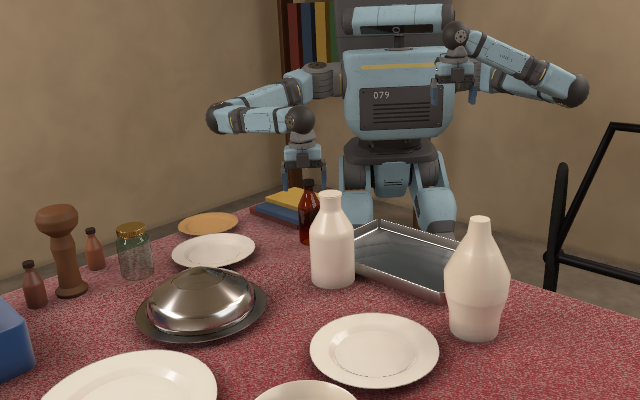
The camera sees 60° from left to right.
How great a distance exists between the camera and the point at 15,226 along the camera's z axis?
310.4cm

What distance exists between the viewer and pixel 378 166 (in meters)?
2.20

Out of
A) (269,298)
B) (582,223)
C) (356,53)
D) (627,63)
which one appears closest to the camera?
(269,298)

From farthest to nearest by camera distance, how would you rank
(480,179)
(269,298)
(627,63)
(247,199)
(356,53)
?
1. (247,199)
2. (480,179)
3. (627,63)
4. (356,53)
5. (269,298)

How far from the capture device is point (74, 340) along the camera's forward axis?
1.14 metres

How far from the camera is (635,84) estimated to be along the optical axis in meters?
2.71

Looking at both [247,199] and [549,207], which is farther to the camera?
[247,199]

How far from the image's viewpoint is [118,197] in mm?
3514

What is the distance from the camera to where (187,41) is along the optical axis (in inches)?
143.22

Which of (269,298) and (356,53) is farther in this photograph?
(356,53)

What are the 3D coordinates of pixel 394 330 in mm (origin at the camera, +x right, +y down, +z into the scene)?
(147, 258, 1107)

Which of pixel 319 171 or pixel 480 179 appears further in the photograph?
pixel 319 171

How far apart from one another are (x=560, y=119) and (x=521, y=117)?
218 mm

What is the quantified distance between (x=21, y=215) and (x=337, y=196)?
8.305 ft

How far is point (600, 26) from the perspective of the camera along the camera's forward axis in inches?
108.29

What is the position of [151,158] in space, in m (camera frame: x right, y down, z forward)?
(-1.092, -0.269, 3.624)

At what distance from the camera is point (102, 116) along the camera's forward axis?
3332mm

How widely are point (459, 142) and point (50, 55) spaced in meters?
2.42

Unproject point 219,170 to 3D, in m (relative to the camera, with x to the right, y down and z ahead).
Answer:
(-0.726, -0.213, 4.039)

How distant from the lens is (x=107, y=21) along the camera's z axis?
3237 mm

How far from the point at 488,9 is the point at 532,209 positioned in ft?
3.82

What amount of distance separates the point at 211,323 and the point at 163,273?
1.157 feet

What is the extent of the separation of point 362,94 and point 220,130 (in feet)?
1.72
